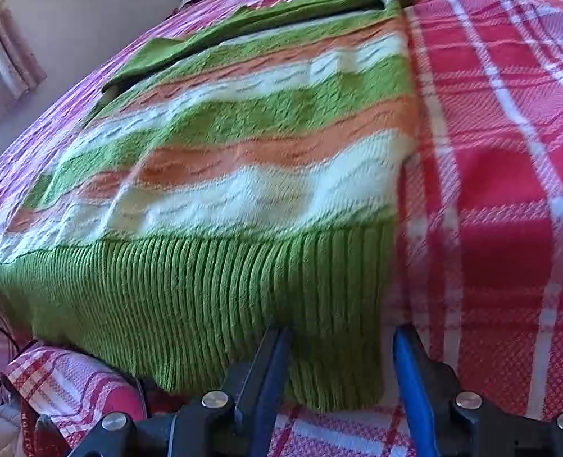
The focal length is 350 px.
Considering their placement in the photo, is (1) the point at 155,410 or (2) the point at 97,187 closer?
(1) the point at 155,410

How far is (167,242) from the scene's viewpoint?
0.503 ft

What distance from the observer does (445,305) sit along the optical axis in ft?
0.370

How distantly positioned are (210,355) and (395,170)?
0.107m

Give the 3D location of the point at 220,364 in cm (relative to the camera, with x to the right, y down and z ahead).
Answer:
(-2.7, 5.7, 13.7)

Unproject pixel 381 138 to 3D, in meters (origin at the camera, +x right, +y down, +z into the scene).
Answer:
(0.040, -0.037, 0.134)

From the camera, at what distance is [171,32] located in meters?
0.708

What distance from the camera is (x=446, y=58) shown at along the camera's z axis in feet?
0.593

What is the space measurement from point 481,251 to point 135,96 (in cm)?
34.3

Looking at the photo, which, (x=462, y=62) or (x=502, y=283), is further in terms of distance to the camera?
(x=462, y=62)

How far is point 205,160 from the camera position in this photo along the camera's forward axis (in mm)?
192

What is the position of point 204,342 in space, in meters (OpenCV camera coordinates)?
(-0.034, 0.048, 0.140)

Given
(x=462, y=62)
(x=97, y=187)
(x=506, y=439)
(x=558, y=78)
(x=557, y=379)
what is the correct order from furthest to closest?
(x=97, y=187), (x=462, y=62), (x=558, y=78), (x=557, y=379), (x=506, y=439)

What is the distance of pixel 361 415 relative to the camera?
12.6cm

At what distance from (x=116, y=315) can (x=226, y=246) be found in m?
0.090

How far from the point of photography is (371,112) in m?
0.152

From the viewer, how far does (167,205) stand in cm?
17.5

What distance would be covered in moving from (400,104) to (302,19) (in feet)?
0.764

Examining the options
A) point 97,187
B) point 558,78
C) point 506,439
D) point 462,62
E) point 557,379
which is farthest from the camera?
point 97,187

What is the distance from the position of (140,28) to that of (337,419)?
262.2cm

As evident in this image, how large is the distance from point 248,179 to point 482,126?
0.361 feet

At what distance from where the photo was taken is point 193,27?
0.652 m
